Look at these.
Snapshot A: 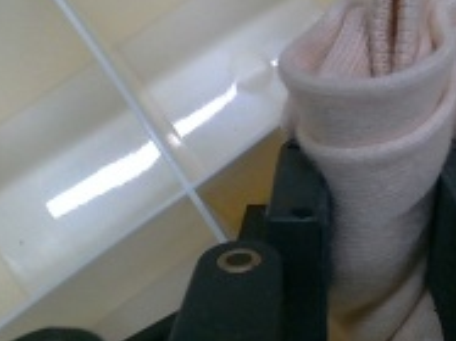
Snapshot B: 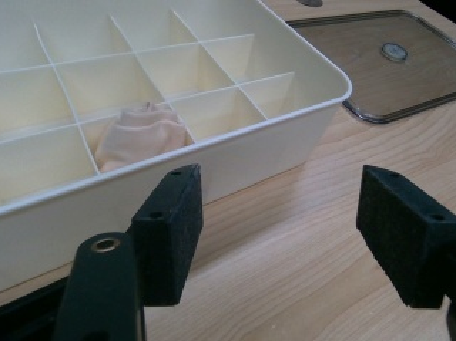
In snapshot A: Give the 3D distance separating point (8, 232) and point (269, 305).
Around 114 mm, point to point.
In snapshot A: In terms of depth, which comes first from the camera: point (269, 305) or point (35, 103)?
Point (269, 305) is the nearer one.
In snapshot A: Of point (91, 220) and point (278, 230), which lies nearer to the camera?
Point (278, 230) is nearer the lens.
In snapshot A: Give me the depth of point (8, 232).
155 mm or so.
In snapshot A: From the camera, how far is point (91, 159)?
Estimated at 155 mm.
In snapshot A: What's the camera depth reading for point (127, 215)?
Roughly 150 mm from the viewpoint.
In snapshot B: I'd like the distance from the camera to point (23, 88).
It's roughly 223 mm from the lens.
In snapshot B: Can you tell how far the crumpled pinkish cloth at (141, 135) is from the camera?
The crumpled pinkish cloth at (141, 135) sits about 181 mm away.
